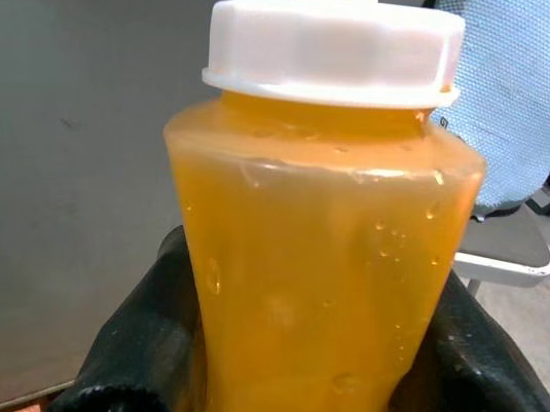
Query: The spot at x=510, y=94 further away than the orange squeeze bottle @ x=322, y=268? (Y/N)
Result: Y
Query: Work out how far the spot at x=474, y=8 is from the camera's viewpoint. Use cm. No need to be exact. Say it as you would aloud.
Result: sixty-one centimetres
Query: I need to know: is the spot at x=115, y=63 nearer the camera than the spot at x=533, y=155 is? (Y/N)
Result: Y
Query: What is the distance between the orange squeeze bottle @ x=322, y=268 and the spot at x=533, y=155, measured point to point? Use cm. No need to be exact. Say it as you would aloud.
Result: seventy-five centimetres
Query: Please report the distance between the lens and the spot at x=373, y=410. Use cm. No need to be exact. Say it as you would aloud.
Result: seven centimetres
